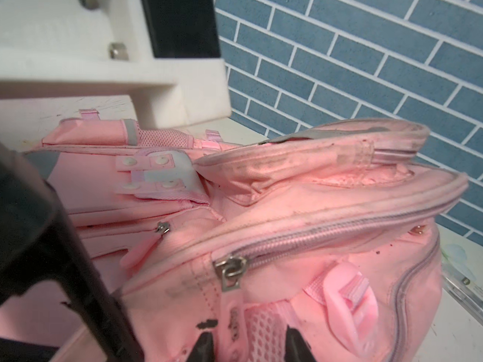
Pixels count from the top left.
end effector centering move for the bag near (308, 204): 3 cm to the right, then 3 cm up
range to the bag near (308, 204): 12 cm
